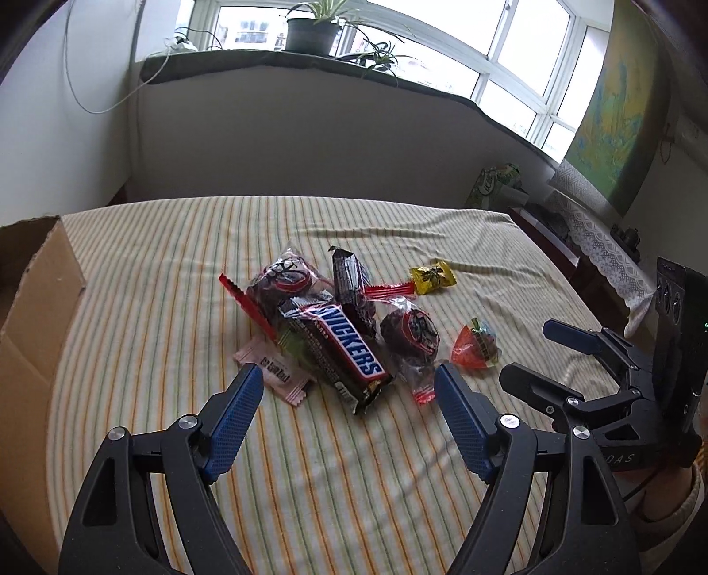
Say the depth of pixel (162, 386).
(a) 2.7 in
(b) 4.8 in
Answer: b
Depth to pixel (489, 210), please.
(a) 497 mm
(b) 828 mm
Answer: b
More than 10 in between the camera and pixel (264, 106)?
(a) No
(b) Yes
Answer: b
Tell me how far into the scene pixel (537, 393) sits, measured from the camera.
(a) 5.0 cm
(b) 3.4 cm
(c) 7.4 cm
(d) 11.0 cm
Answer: d
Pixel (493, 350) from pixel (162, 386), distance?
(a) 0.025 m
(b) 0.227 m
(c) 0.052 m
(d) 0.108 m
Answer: b
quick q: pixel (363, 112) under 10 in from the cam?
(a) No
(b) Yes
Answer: a
